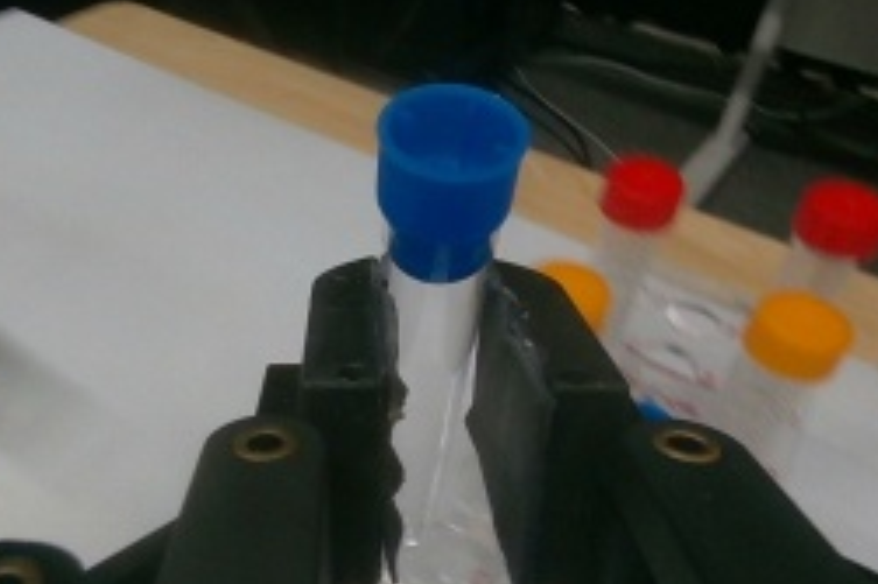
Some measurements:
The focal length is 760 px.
Going left to right through the image, is the red cap at (x=641, y=180) the first of the blue-capped tube and the red cap at (x=641, y=180) you would count?
Answer:
no
Which side of the blue-capped tube would I tap, right or left as seen in the image, to move it closer to the red cap at (x=641, y=180)?
Answer:
left
